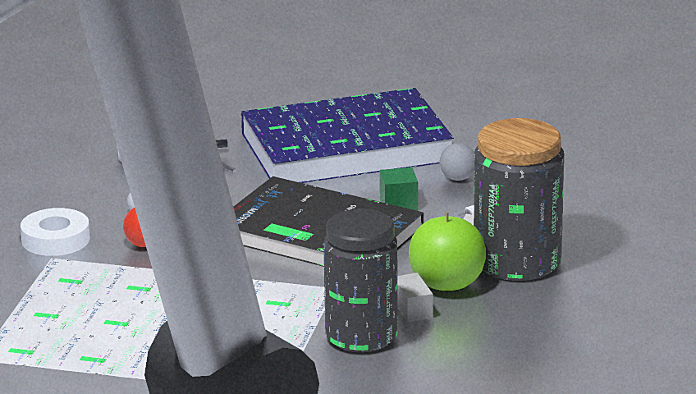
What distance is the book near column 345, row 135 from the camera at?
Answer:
~295 centimetres
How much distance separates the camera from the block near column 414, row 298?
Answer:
~263 centimetres
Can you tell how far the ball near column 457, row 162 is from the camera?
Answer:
~289 centimetres
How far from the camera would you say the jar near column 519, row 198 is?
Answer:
~266 centimetres
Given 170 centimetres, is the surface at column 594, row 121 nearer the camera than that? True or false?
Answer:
false
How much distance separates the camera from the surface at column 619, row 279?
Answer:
~271 centimetres
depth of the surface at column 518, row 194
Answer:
~266 centimetres
